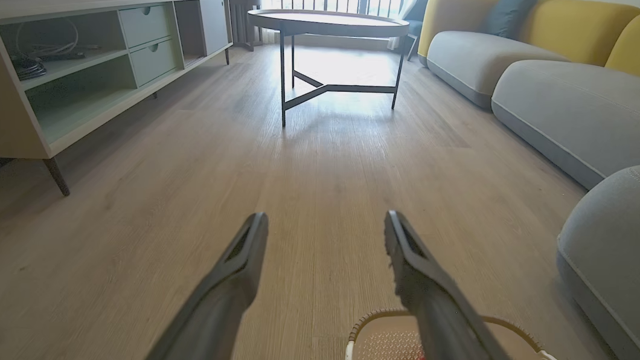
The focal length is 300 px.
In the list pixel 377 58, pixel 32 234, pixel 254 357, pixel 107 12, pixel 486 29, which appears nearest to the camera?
pixel 254 357

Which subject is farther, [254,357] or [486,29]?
[486,29]

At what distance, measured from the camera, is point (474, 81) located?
1746 millimetres

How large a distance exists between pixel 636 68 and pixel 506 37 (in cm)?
99.9

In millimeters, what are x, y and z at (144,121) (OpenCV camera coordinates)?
(-857, -284, 1468)

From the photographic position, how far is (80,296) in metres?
0.662

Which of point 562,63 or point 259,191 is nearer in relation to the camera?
point 259,191

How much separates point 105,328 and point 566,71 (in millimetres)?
1792

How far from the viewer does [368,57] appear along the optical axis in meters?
2.891

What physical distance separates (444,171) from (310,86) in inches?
46.19

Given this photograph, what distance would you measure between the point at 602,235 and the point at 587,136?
0.676m

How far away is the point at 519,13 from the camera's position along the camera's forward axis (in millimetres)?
2032

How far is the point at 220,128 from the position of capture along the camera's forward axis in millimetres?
1422

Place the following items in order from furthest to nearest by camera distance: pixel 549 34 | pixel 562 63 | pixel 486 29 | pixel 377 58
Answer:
pixel 377 58 > pixel 486 29 > pixel 549 34 > pixel 562 63

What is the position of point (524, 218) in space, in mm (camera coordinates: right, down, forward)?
(655, 125, 901)

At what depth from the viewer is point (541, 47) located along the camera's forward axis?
6.085 feet

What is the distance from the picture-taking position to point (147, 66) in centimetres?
133.4

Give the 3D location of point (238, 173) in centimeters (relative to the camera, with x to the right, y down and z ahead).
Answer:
(-29.8, -2.4, 109.6)

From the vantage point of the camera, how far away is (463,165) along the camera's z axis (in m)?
1.177

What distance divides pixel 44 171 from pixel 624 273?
166.9cm

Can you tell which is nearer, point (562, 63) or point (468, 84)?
point (562, 63)

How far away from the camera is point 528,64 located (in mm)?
1366

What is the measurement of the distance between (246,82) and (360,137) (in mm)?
1090
